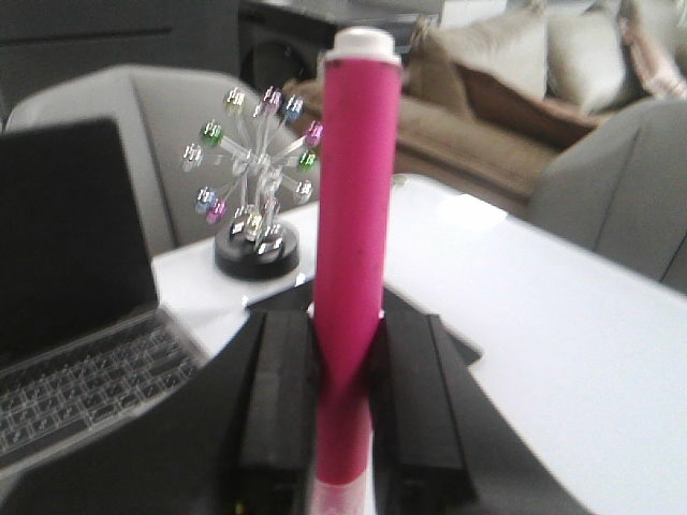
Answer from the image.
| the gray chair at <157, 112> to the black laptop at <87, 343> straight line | 423 millimeters. |
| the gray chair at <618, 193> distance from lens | 876 millimeters. |
